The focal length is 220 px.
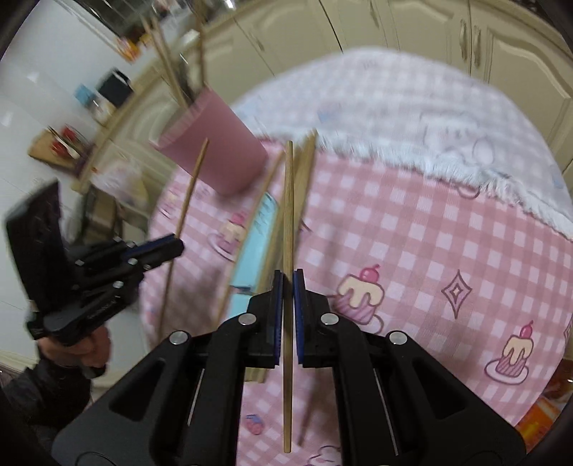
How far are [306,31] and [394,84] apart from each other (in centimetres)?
101.6

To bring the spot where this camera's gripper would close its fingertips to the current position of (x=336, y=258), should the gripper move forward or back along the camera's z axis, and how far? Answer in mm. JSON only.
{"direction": "forward", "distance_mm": 46}

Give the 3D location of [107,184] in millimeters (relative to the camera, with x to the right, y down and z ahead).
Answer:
(-961, -194, 873)

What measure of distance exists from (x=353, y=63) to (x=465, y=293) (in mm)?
312

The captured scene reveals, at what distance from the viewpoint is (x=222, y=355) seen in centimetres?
5.5

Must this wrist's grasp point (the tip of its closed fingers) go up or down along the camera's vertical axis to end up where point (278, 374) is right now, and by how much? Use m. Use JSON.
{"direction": "down", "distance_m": 0.096}

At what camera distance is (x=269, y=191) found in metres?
0.233

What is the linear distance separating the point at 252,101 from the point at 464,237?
13.44 inches

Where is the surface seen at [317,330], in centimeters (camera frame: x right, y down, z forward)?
(1.0, 3.9, 7.2)

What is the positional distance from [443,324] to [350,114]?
0.729 feet

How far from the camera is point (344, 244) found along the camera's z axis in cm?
17.7

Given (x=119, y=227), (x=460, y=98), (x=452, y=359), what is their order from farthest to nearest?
(x=119, y=227) > (x=460, y=98) > (x=452, y=359)

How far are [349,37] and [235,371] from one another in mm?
1270

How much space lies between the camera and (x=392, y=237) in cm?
16.1

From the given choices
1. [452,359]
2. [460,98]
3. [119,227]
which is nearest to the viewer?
[452,359]

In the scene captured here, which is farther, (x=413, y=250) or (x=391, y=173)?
(x=391, y=173)

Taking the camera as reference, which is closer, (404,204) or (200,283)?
(404,204)

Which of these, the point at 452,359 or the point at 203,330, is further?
the point at 203,330

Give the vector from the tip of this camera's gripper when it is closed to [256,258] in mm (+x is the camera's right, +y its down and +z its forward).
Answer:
(-30, -2, 73)

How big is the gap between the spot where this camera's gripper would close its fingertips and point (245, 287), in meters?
0.086

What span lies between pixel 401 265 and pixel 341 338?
110mm

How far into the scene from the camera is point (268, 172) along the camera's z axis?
0.243 meters

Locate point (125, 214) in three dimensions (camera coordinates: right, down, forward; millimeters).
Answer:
(-837, -30, 910)

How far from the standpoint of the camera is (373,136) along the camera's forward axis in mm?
197

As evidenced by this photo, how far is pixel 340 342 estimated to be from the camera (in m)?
0.062

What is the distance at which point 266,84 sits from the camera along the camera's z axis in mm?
326

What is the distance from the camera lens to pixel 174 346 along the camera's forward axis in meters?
0.055
